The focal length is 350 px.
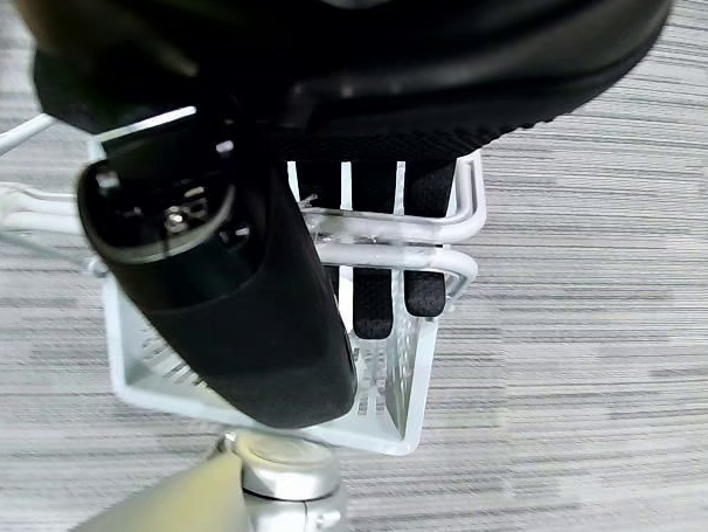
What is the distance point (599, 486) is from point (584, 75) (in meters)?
0.80

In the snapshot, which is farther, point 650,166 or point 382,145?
point 650,166

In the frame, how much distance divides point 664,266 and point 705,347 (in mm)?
173

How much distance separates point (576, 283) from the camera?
0.67 meters

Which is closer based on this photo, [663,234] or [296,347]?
[296,347]

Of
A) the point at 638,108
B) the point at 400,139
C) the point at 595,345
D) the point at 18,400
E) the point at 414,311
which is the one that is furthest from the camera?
the point at 638,108

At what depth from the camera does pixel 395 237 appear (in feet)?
0.35

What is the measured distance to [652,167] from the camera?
0.74m

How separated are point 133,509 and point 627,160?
0.94 metres

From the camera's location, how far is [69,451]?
0.52 m

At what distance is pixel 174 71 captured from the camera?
0.139 feet

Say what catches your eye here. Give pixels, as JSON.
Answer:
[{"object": "basket handle", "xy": [384, 263]}]

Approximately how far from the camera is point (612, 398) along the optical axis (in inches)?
25.09

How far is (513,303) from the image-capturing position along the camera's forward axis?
647 millimetres

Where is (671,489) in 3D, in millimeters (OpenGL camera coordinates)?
(567, -399, -619)

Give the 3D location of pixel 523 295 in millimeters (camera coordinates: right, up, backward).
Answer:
(312, -54, -652)

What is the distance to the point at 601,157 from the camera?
2.392 feet

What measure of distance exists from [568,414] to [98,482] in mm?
772
